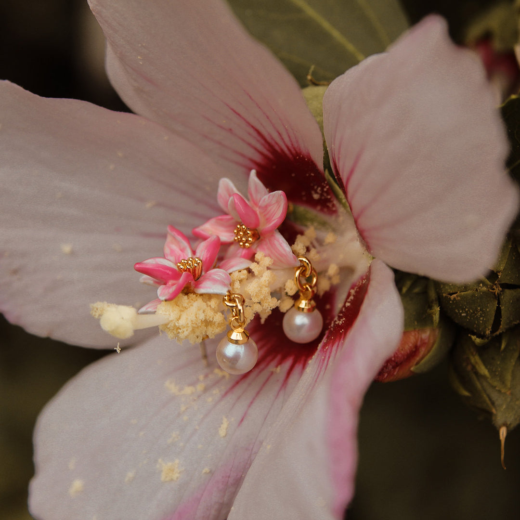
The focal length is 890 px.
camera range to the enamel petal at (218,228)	138 mm
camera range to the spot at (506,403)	133 mm
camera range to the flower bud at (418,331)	129 mm
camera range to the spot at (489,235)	103 mm
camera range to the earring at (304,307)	135 mm
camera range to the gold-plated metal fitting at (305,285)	137 mm
